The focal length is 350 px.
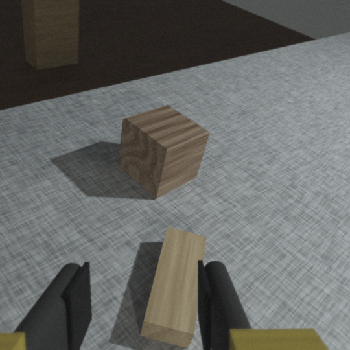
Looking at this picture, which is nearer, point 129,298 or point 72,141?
point 129,298

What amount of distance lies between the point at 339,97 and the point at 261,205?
351 mm

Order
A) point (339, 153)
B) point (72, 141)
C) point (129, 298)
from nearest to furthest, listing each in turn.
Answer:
point (129, 298) < point (72, 141) < point (339, 153)

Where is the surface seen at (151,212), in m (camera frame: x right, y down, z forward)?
(-0.020, 0.032, 0.302)

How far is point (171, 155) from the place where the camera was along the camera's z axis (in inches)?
11.46

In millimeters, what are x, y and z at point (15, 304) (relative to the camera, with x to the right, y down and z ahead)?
(-98, 80, 217)

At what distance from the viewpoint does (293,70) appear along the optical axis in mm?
647

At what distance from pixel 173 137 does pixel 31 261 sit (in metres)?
0.144

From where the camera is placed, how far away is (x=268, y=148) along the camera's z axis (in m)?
0.420

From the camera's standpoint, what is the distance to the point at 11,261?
9.44 inches

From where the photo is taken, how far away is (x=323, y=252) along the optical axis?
304mm

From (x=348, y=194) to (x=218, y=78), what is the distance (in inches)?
10.66

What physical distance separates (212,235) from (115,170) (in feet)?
0.363

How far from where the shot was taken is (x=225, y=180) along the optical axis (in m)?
0.355

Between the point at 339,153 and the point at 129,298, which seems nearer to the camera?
the point at 129,298

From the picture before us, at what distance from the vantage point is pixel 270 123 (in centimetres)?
47.0

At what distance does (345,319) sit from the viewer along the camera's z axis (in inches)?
10.07

